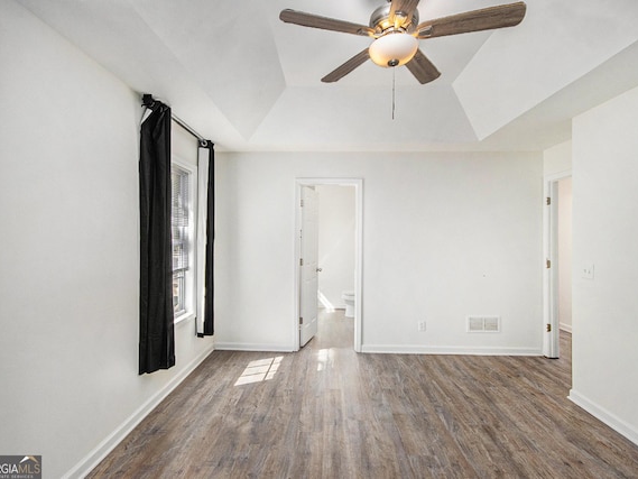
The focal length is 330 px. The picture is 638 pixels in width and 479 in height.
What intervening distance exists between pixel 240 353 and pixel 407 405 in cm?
209

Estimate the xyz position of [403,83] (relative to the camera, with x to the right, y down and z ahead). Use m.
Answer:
(0.81, -1.49, 3.17)

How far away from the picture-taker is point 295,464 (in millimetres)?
2019

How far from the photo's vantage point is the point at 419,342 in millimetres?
3993

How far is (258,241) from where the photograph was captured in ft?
13.4

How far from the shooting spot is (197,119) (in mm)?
3004

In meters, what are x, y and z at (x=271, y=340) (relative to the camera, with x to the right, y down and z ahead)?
(-0.56, 1.22, 4.08)

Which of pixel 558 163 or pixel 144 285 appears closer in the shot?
pixel 144 285

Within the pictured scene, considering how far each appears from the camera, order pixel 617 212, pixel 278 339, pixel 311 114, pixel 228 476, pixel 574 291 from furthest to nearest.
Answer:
pixel 278 339
pixel 311 114
pixel 574 291
pixel 617 212
pixel 228 476

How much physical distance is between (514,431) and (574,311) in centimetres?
120

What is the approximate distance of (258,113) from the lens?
329 cm

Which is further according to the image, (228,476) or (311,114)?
(311,114)

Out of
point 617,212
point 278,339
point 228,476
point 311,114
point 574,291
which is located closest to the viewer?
point 228,476

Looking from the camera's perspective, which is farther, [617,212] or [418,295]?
[418,295]

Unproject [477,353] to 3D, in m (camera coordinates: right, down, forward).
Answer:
(1.89, 1.36, 3.93)

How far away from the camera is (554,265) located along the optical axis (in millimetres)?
3784

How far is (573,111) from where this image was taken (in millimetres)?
2623

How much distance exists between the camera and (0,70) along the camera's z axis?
1484 millimetres

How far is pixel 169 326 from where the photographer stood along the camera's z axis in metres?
2.68

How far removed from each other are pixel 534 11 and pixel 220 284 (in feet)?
12.5

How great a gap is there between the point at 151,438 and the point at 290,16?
274 cm

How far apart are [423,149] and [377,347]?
2395 mm

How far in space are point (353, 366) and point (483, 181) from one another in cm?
264
